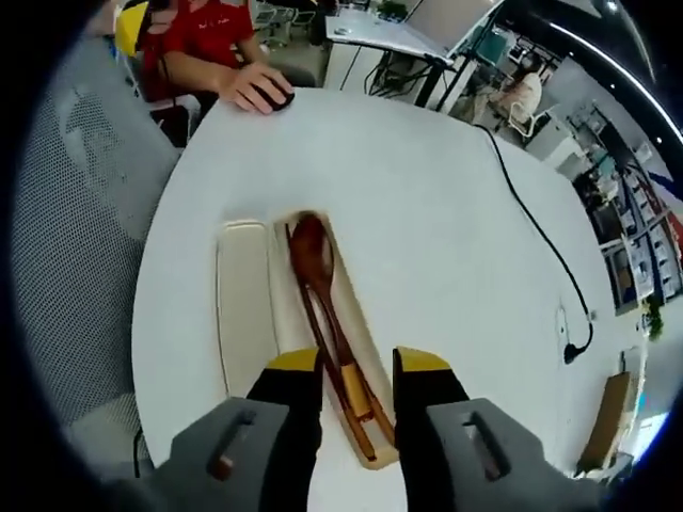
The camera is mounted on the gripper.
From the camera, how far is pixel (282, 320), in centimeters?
The camera is 18 centimeters from pixel (282, 320).
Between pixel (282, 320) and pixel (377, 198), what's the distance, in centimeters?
Roughly 17 centimeters in a straight line.
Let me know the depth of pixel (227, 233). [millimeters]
Approximately 198 millimeters.
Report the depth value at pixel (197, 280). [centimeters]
17 centimeters or so.
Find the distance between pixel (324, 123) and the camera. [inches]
12 inches.
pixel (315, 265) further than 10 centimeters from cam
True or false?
True.
